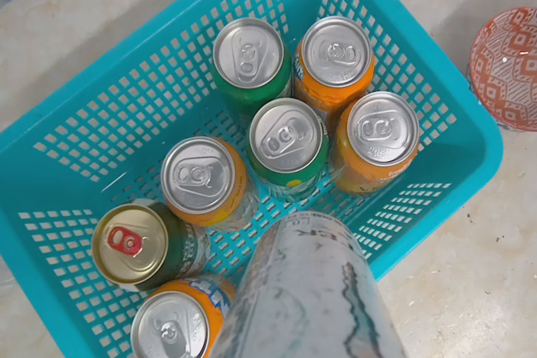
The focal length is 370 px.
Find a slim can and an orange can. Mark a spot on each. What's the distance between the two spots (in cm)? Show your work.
Slim can: at (376, 135), depth: about 26.6 cm
Orange can: at (336, 58), depth: about 27.3 cm
Difference across the image: about 6.2 cm
Depth difference = 27.3 - 26.6 = 0.7 cm
Distance = sqrt(difference across the image^2 + depth difference^2) = sqrt(6.2^2 + 0.7^2) = 6.2 cm
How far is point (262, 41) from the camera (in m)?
0.274
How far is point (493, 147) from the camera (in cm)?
27.9
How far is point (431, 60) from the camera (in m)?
0.285
